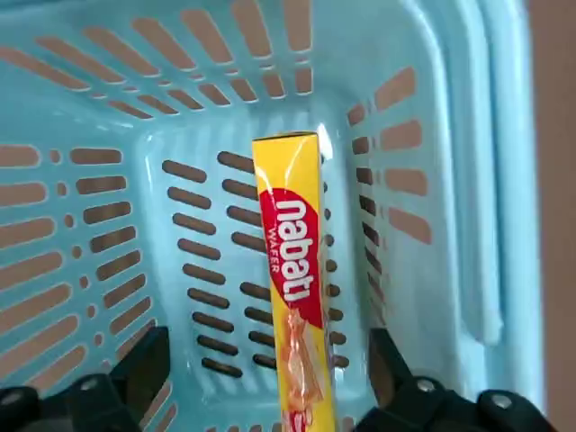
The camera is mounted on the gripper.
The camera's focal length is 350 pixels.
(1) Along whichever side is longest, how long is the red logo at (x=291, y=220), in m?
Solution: 0.072 meters
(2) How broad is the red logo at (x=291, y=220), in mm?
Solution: 27 millimeters
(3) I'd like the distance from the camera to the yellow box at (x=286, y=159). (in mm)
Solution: 183 millimeters
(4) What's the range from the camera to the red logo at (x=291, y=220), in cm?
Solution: 18.6 centimeters
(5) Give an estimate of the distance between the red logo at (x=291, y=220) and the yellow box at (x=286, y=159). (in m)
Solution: 0.032 meters
